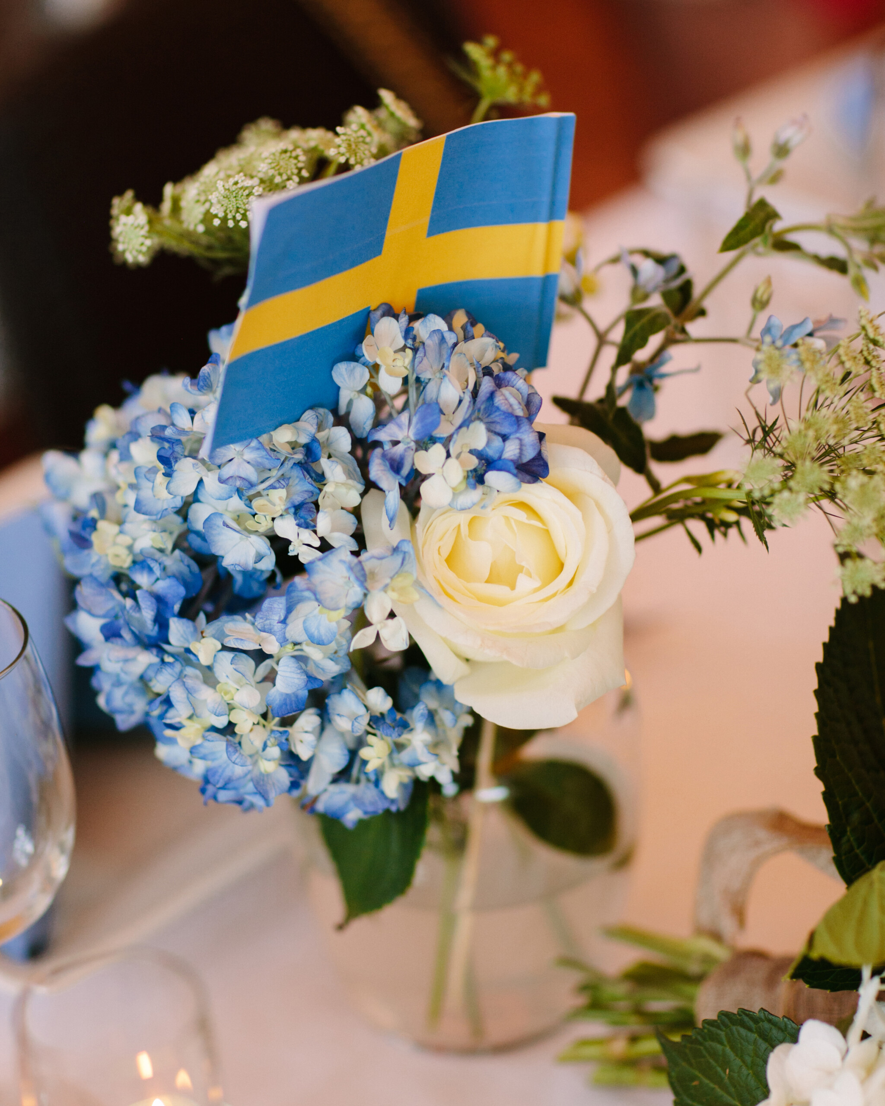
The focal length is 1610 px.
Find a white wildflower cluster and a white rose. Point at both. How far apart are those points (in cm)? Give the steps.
White wildflower cluster: pixel (250, 177), depth: about 42.6 cm
White rose: pixel (523, 587), depth: about 40.2 cm
Difference across the image: about 12.9 cm
Depth difference = 42.6 - 40.2 = 2.4 cm
Straight-line distance = sqrt(difference across the image^2 + depth difference^2) = sqrt(12.9^2 + 2.4^2) = 13.1 cm
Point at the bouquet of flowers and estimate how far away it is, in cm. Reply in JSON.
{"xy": [346, 596], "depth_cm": 39.1}
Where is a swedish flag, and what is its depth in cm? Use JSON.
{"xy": [399, 260], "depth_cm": 41.4}
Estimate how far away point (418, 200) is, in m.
0.408
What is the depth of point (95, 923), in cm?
59.0
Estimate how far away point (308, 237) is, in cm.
37.7
